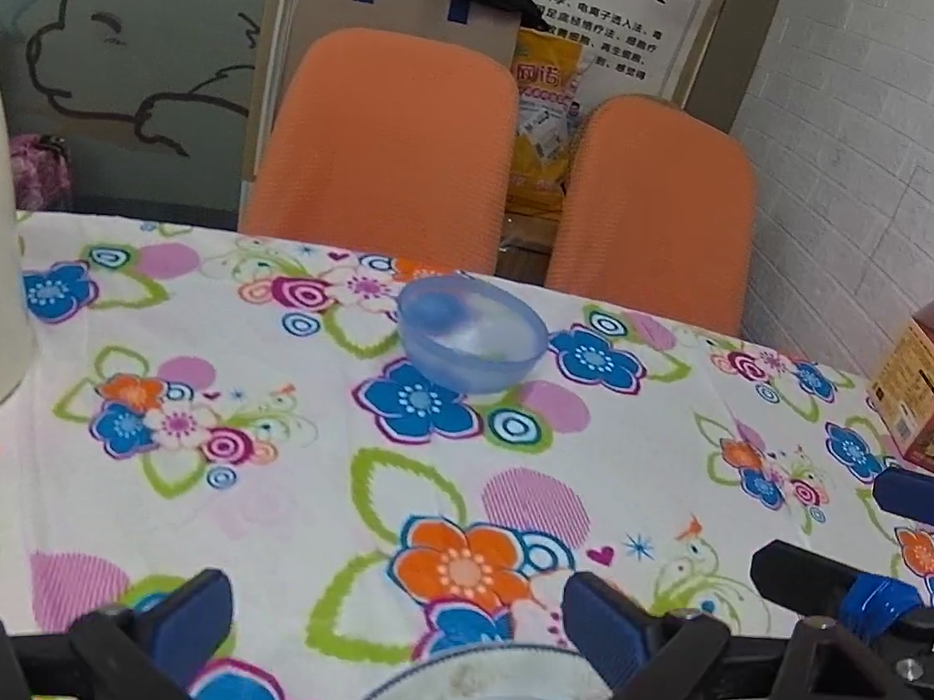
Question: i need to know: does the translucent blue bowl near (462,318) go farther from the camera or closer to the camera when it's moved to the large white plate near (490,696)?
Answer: Closer.

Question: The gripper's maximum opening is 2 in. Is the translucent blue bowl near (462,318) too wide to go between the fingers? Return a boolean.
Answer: True

